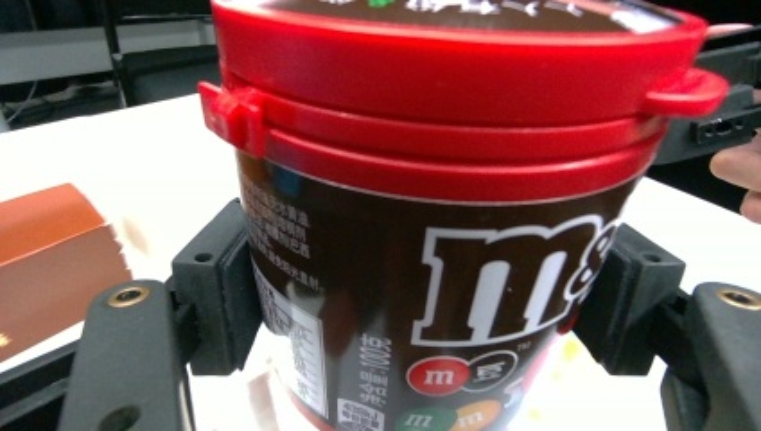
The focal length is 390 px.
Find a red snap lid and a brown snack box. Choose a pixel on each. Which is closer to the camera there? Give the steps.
Red snap lid: pixel (508, 63), depth ≈ 3.6 cm
Brown snack box: pixel (61, 259), depth ≈ 18.1 cm
Compare the depths: 3.6 < 18.1
Answer: red snap lid
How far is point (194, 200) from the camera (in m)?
0.299
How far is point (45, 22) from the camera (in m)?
1.361
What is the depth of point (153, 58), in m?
1.061
